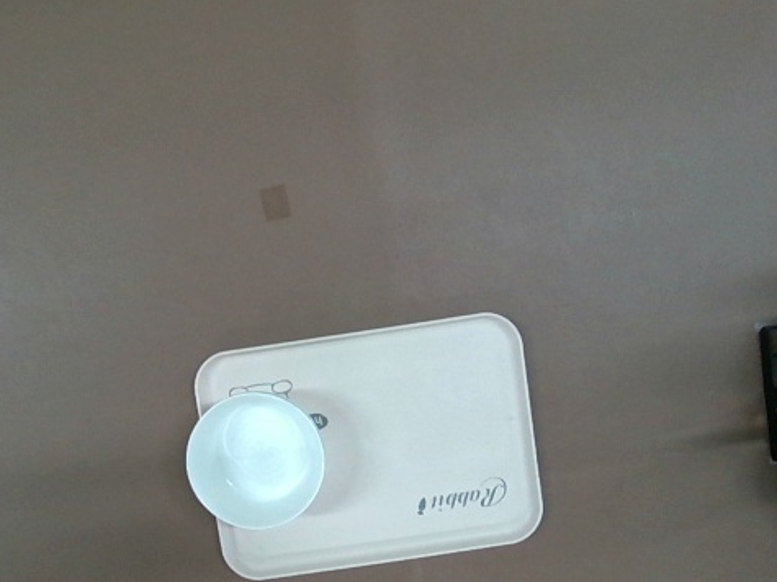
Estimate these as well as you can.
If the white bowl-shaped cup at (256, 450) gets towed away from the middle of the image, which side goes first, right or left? Left.
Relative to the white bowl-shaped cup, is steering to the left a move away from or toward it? Toward.
